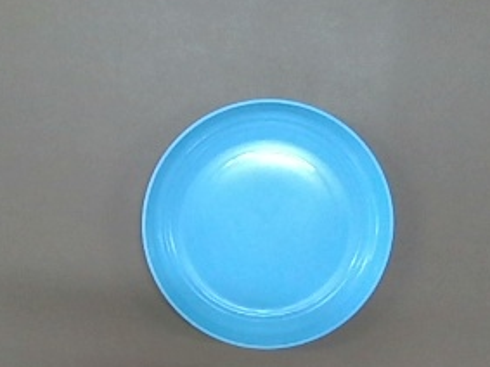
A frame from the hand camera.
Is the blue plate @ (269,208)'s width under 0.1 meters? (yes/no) no
